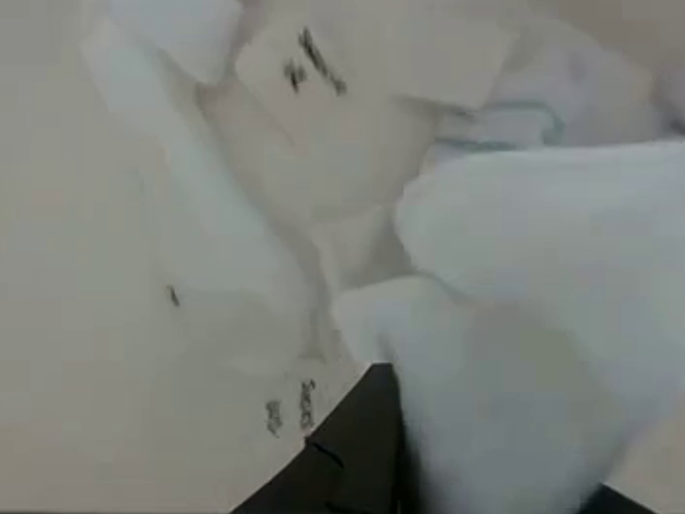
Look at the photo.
How far away from the viewer does point (464,511) sit?
~6.9 cm
How far away from the viewer does point (171,92) sit?
~24.9 cm
How far away from the viewer does point (651,30) sit?
~27.6 cm
How far away from the viewer does point (94,171) sit?
~24.5 cm
How far away from the viewer does point (24,340) sit?
~25.2 cm
